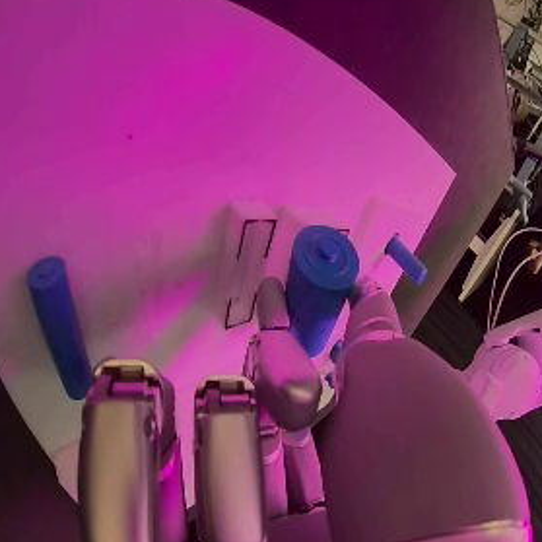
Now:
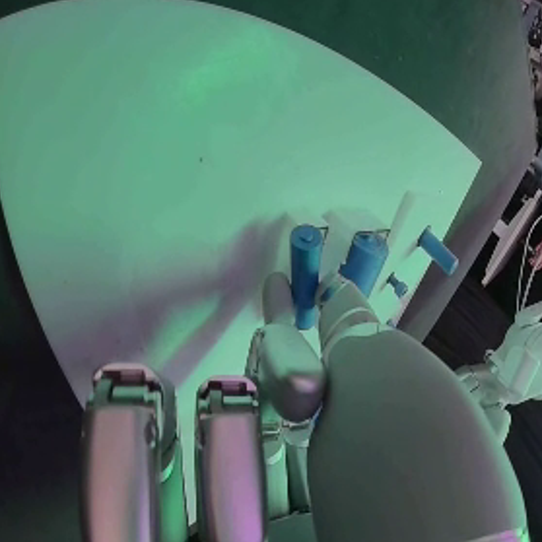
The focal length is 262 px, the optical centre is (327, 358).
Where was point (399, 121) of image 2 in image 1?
[364, 124]
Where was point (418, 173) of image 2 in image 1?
[387, 180]
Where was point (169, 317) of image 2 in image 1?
[117, 317]
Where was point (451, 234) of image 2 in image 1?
[423, 246]
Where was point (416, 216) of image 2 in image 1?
[382, 222]
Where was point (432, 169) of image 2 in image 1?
[402, 178]
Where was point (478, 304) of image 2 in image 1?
[455, 319]
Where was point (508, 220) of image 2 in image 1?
[485, 237]
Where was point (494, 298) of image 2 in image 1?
[471, 314]
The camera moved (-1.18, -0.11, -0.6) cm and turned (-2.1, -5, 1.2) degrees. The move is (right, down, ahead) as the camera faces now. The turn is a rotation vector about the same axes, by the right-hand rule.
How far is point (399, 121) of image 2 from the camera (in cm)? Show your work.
Same point in image 1: (364, 124)
Lens distortion: too large to triangulate
Depth by eye ≈ 12.4 cm
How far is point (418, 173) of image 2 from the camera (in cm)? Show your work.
Same point in image 1: (387, 180)
Lens distortion: too large to triangulate
Depth by eye ≈ 17.2 cm
